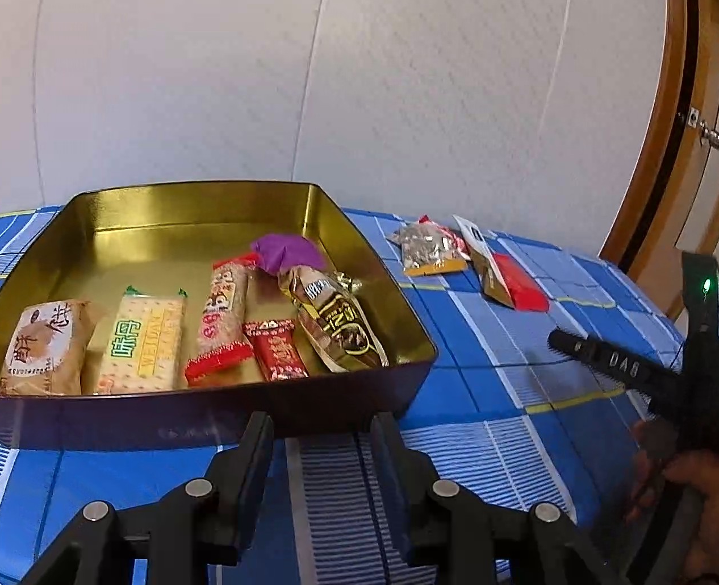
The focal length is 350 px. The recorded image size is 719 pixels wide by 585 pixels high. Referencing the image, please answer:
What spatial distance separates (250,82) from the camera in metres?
0.37

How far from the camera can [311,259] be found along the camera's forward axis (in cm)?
30.1

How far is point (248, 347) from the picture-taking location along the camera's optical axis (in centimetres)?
19.4

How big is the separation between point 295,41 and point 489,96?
29.5 centimetres

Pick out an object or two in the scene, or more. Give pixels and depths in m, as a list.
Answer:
- gold tin [193, 403]: 0.132 m

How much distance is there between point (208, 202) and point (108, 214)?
115mm

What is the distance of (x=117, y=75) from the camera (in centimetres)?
30.2

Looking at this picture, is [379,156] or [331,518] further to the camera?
[379,156]

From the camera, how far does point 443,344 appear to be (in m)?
0.28

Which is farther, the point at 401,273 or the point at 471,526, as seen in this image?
the point at 401,273

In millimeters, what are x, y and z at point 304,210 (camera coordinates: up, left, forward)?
(94, 61, 388)

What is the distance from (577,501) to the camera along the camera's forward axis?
0.17 metres

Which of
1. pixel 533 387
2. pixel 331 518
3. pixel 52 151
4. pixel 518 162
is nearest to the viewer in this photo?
pixel 331 518

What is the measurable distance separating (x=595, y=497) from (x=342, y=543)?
189mm

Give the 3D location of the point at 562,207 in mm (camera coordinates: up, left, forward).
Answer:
(181, -419, 617)

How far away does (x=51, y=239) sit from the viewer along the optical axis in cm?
21.7

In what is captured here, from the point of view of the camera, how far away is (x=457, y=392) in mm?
236

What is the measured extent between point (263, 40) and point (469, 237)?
360 mm
